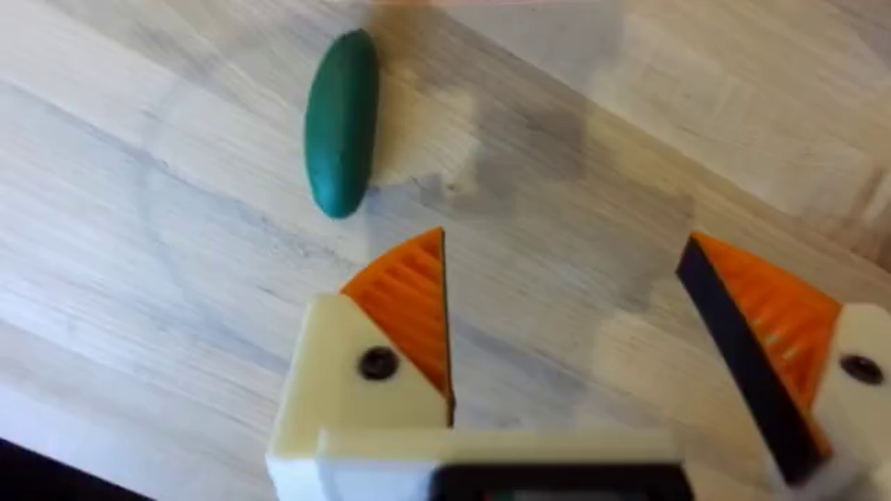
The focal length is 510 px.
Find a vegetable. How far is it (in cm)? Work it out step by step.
Location: (340, 123)
Opposite edges: (337, 218), (345, 34)
Size in the image = √((345 - 337)² + (218 - 34)²) = 184 px
True size ≈ 9.2 cm
Depth = focal length · true size / size in the image = 510 · 9.2 / 184 = 25.5 cm
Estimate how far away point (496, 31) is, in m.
0.27
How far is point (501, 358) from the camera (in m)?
0.31
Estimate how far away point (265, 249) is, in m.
0.30
